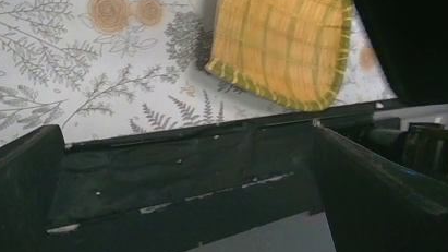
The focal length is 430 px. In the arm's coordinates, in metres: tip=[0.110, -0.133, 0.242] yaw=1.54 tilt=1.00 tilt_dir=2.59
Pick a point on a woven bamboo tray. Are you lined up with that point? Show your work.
Woven bamboo tray: at (281, 36)
Where the gripper would land if it went straight down: (8, 95)
Offset right in the image ~ 0.301 m
Offset up in the image ~ 0.056 m
Image right, in the arm's axes = (cos(yaw), sin(yaw)) = (cos(1.54), sin(1.54)) = (0.031, 1.000)
Image up, in the arm's axes = (-sin(yaw), cos(yaw)) = (-1.000, 0.031)
Move = offset right * image right + offset up * image up = 0.301 * (0.031, 1.000) + 0.056 * (-1.000, 0.031) = (-0.047, 0.303) m
Goal = tip + move = (0.110, -0.133) + (-0.047, 0.303) = (0.063, 0.170) m
Distance to move = sqrt((-0.047)**2 + 0.303**2) = 0.307 m
Lined up (within 0.02 m)? 0.307 >= 0.02, so no
